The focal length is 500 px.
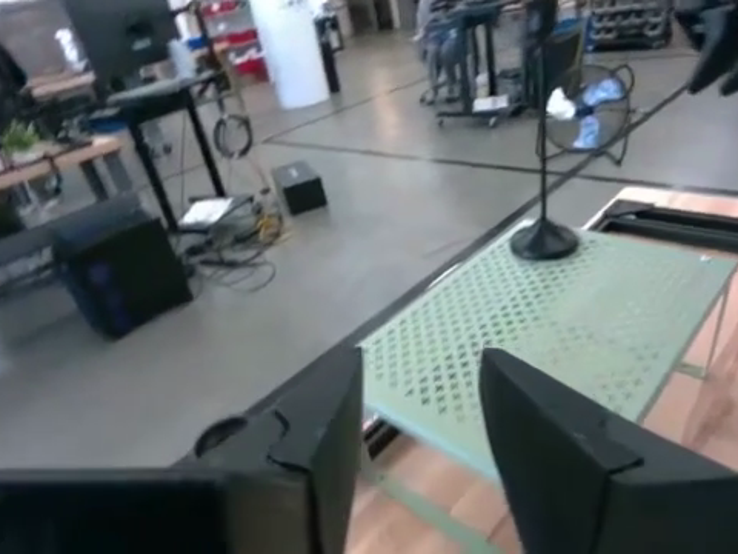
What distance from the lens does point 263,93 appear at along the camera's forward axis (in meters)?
6.275

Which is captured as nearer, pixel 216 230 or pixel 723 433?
pixel 723 433

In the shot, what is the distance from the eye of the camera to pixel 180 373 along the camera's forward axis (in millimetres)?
2116

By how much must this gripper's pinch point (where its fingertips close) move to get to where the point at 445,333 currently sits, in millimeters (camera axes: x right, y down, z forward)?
(48, 24, 281)

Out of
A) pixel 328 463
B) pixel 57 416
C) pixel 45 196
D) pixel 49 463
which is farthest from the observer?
pixel 45 196

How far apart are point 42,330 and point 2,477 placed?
329.6cm

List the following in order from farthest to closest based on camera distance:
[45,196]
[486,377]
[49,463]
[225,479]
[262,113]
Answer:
[262,113] → [45,196] → [49,463] → [486,377] → [225,479]

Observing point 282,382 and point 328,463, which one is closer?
point 328,463

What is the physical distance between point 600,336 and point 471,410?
108 millimetres

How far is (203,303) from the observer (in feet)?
8.414

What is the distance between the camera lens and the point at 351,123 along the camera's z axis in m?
4.574

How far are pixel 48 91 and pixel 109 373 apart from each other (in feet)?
5.496

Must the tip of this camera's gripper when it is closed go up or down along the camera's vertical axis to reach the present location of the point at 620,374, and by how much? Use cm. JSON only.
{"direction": "down", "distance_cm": 4.2}

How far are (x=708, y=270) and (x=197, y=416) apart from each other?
5.967 feet

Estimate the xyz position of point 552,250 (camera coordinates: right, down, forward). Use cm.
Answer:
(16.2, -2.4, 43.7)

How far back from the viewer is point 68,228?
236.5 cm

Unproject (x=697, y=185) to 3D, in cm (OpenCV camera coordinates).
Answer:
(150.3, -41.9, 223.9)

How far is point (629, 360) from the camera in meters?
0.319

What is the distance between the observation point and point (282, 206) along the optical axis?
3361 mm

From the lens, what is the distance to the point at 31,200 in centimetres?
269.2

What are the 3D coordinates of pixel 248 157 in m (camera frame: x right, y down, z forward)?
(-1.047, -1.033, 4.349)

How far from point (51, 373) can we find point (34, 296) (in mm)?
1055

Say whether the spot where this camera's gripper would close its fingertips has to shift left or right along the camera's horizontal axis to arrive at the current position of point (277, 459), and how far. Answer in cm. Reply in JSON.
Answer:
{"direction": "left", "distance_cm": 2.3}

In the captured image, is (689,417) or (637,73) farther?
(637,73)

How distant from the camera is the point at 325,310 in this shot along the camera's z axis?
87.75 inches

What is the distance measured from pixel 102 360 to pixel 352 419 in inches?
103.70

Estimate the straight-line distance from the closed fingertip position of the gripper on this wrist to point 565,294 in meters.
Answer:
0.315
